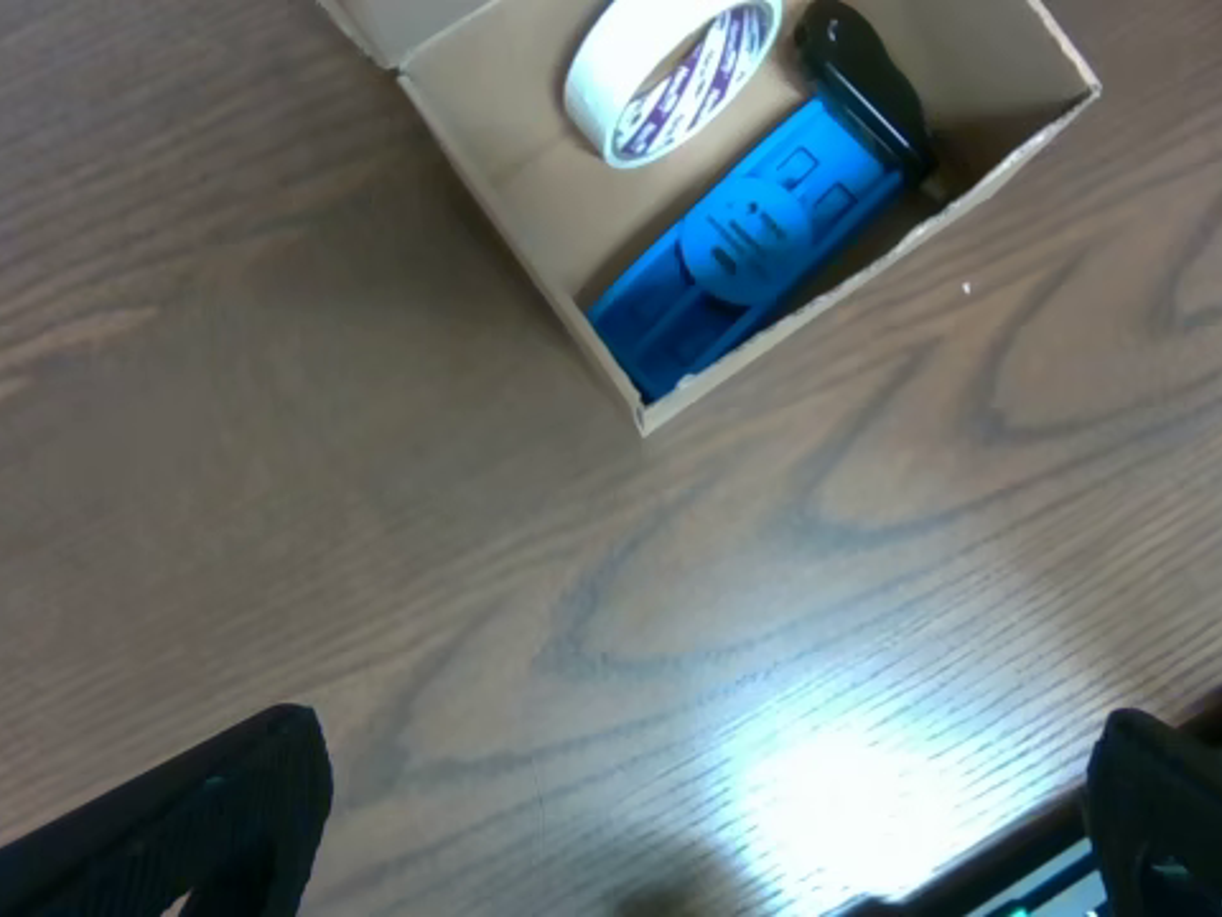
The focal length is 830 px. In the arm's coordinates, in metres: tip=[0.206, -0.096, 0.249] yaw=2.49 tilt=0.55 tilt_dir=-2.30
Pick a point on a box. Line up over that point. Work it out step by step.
Box: pixel (477, 52)
Spot straight below the gripper: (667, 597)
Offset right in the picture ≈ -0.068 m
Offset up in the picture ≈ 0.190 m
Picture right, in the arm's axes = (cos(yaw), sin(yaw)) = (cos(2.49), sin(2.49)) = (-0.795, 0.606)
Picture up, in the arm's axes = (-sin(yaw), cos(yaw)) = (-0.606, -0.795)
Move = offset right * picture right + offset up * picture up = -0.068 * (-0.795, 0.606) + 0.190 * (-0.606, -0.795) = (-0.061, -0.192) m
Goal = tip + move = (0.206, -0.096) + (-0.061, -0.192) = (0.145, -0.288) m
Length of the move = sqrt((-0.061)^2 + (-0.192)^2) = 0.201 m
Already lined up (within 0.02 m)? 0.201 >= 0.02, so no
